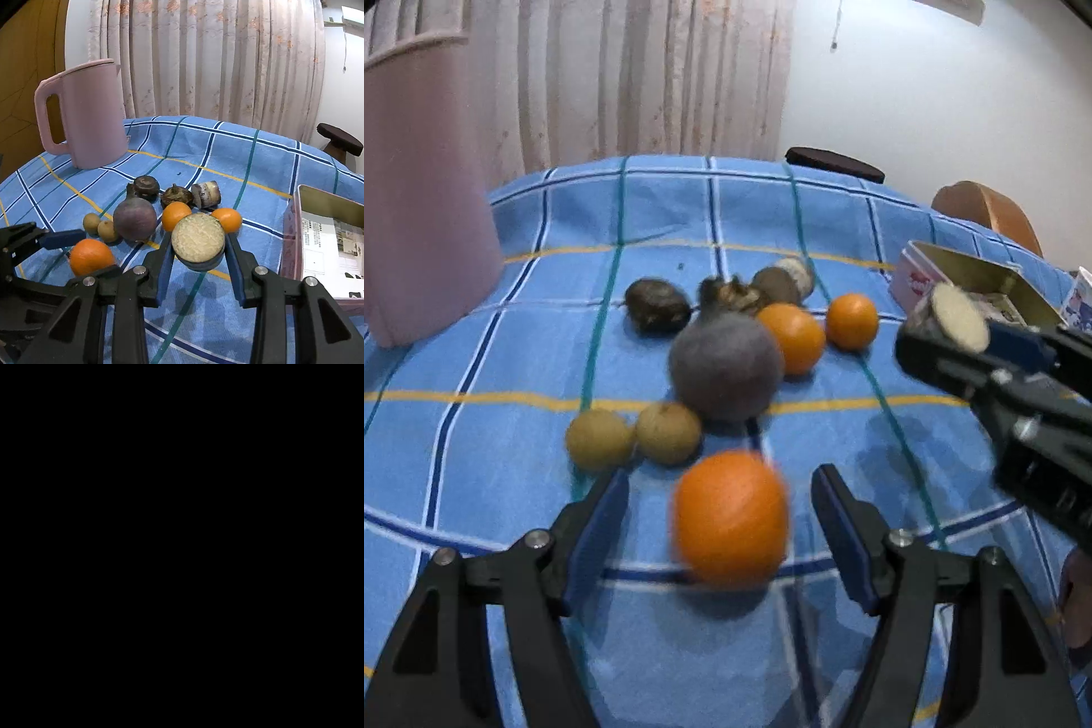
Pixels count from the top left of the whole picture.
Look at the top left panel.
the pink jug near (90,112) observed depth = 27cm.
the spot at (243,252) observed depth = 9cm.
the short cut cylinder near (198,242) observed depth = 9cm.
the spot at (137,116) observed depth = 93cm.
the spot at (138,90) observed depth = 84cm.
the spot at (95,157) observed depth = 32cm.
